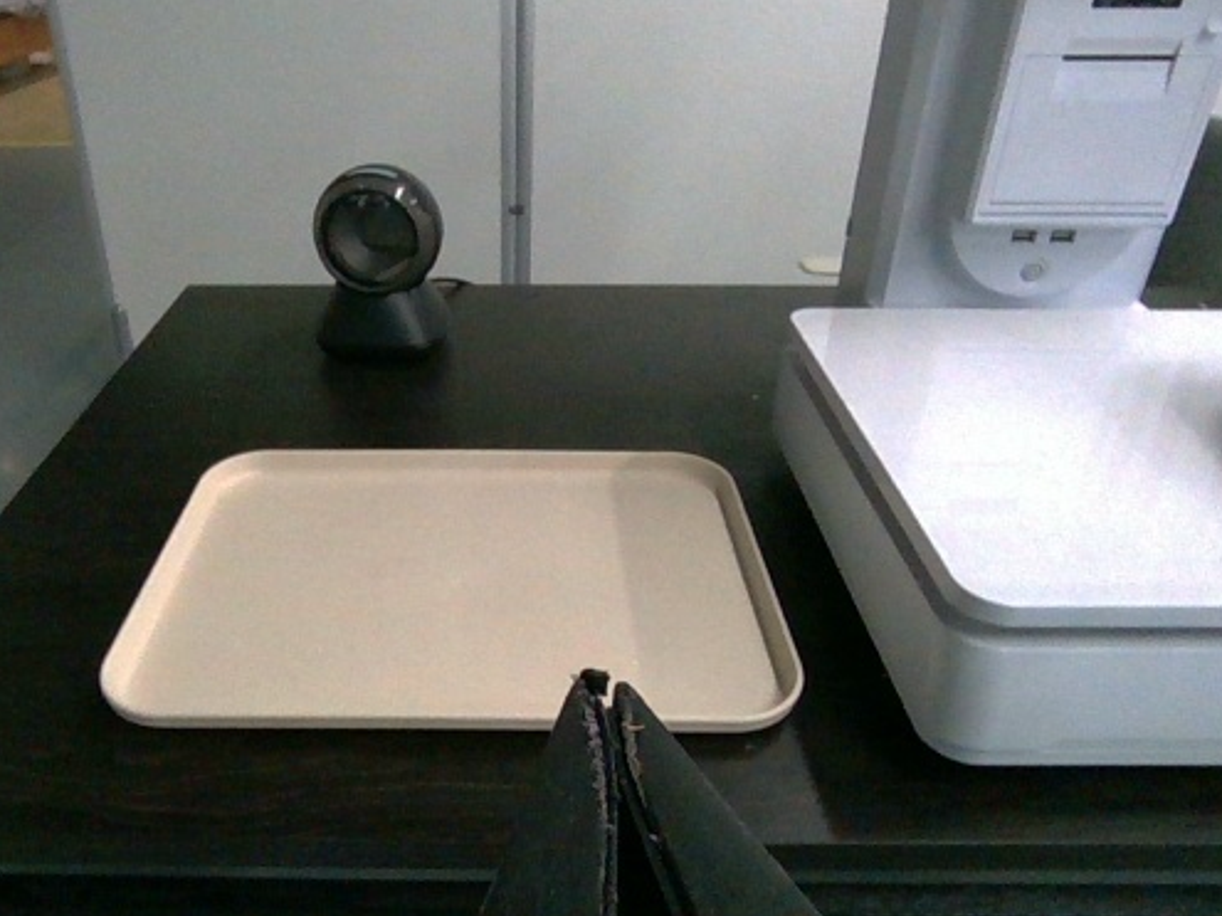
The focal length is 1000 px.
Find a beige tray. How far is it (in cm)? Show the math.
Location: (329, 591)
Opposite edges: (144, 588), (771, 591)
Apparent size = sqrt((771 - 144)**2 + (591 - 588)**2) = 627 px
True size ~ 29.8 cm
Depth = focal length * true size / apparent size = 1000 * 29.8 / 627 = 47.5 cm
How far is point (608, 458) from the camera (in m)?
0.583
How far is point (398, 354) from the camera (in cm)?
72.3
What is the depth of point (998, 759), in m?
0.368
